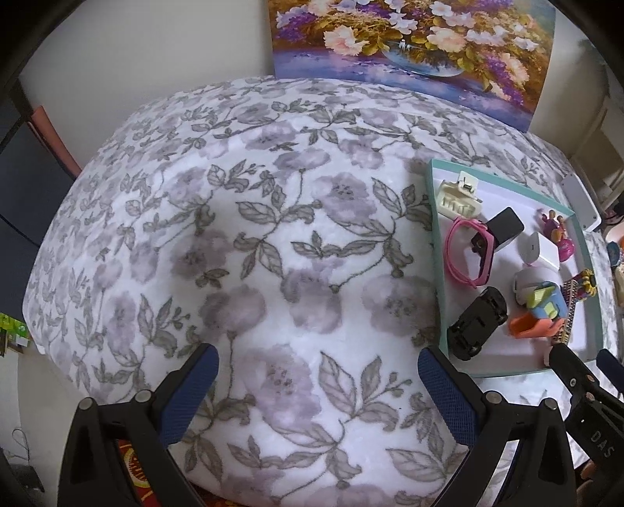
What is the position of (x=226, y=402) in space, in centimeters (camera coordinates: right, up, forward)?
(-7.7, -11.0, 17.5)

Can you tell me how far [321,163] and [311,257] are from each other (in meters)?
0.13

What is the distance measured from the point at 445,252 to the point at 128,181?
481 millimetres

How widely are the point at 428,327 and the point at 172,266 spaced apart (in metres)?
0.26

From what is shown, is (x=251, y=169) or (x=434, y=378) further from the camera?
(x=251, y=169)

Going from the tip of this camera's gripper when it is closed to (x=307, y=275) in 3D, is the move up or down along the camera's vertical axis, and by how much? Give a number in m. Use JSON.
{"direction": "up", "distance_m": 0.033}

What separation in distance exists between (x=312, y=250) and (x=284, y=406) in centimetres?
14.2

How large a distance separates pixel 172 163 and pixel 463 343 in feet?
1.44

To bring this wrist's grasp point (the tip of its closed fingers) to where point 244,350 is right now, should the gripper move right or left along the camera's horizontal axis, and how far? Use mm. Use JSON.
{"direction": "left", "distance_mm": 62}

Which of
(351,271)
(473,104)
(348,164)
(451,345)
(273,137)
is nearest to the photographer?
(451,345)

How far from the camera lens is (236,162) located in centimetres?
28.4

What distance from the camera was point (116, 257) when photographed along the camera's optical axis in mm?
240

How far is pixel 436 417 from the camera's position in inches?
6.30

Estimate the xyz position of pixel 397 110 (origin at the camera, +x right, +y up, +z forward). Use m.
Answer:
(0.139, 0.278, 0.320)

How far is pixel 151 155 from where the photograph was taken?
32.2 centimetres

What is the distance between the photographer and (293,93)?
1.174 feet

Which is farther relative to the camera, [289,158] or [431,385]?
[289,158]

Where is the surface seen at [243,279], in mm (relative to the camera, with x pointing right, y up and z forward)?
(-68, -5, 219)

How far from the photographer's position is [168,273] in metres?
0.23

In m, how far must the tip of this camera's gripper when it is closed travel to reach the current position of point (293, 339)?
0.07

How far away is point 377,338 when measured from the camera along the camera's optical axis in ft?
0.63

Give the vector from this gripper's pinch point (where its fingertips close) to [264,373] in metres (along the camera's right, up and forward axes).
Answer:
(-0.043, -0.047, 0.055)

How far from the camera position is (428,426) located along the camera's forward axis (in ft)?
0.52

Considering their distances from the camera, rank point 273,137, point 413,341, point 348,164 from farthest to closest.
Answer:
point 273,137 > point 348,164 > point 413,341

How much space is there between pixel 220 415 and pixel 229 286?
0.12 metres

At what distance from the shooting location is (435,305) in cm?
19.9

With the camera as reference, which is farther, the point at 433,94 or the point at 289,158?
the point at 433,94
